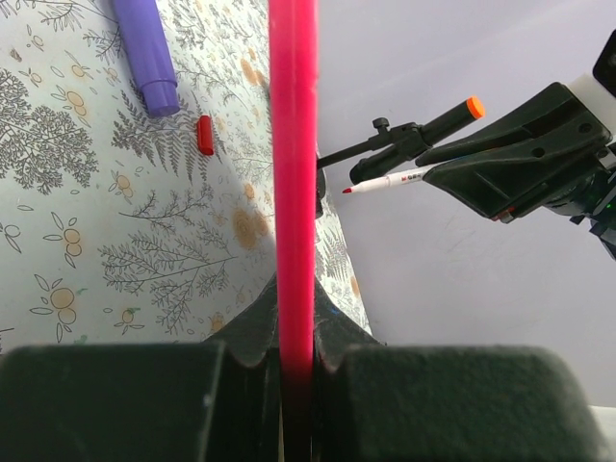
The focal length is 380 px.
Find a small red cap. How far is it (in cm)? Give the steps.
Position in the image: (204, 125)
Endpoints: (202, 115), (206, 155)
Apparent size = sqrt((206 - 202)^2 + (155 - 115)^2) = 40 px
Real size ≈ 4.1 cm
Depth = focal length * real size / apparent size = 380 * 4.1 / 40 = 38.9 cm
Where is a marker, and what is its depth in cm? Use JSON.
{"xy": [414, 175], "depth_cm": 28.3}
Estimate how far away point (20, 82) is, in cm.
21.2
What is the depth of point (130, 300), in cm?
23.9
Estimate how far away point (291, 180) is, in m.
0.058
